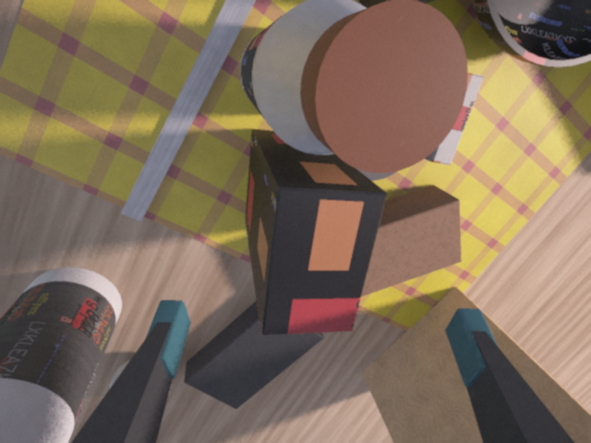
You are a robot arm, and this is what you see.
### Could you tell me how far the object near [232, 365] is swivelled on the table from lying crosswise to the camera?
42°

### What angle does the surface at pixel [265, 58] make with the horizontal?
73°

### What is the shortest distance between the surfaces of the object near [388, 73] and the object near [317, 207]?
0.009 metres

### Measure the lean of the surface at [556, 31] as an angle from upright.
50°

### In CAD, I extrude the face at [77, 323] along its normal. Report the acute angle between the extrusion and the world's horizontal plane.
0°

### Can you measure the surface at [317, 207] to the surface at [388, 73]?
0.053 metres

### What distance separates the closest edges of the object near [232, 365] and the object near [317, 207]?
0.051 metres

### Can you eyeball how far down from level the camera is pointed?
62°

